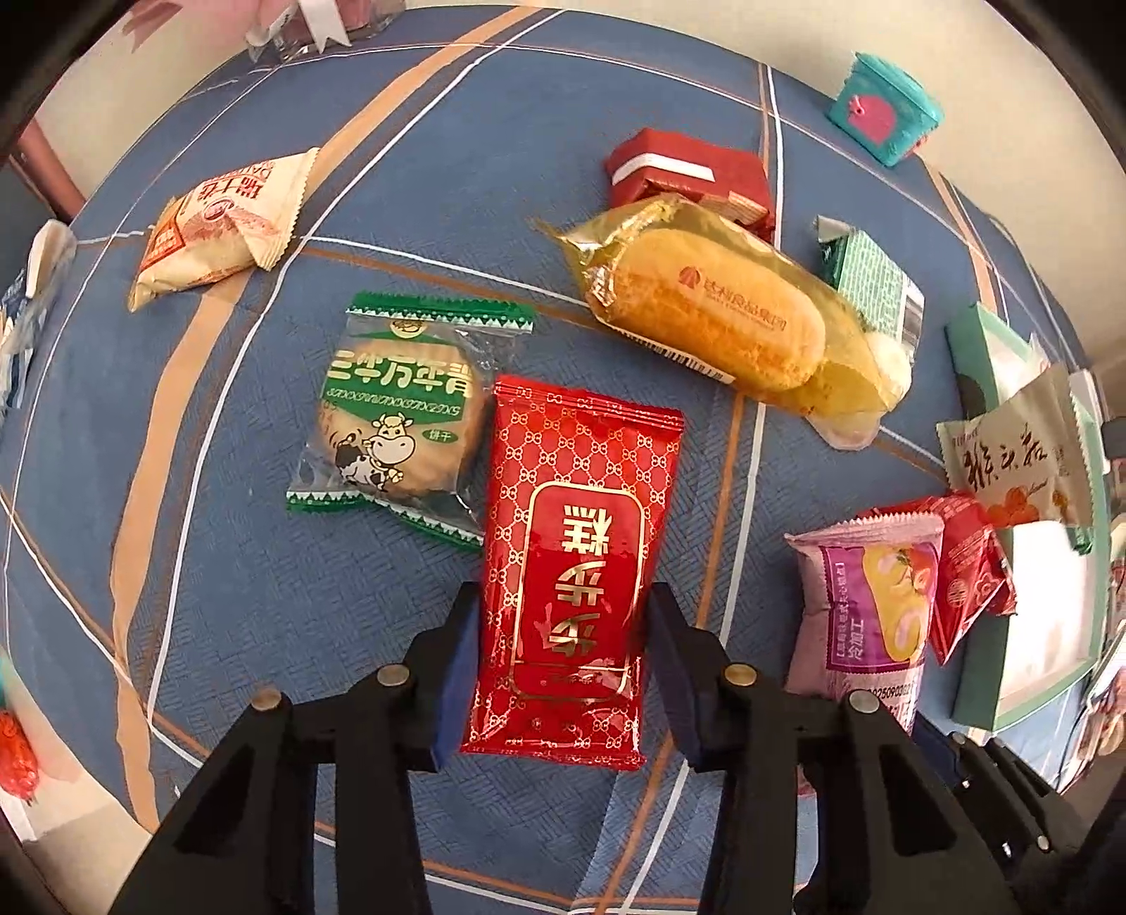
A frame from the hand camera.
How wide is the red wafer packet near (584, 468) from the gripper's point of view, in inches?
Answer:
Somewhere near 1.8 in.
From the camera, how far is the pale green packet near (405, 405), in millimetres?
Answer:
It's 114 mm away.
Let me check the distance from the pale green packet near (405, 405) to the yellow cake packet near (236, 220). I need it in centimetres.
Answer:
Roughly 11.8 cm.
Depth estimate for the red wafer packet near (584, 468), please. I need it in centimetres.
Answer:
Roughly 12.1 cm.
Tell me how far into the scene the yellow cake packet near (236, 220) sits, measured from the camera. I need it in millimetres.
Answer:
Approximately 111 mm.
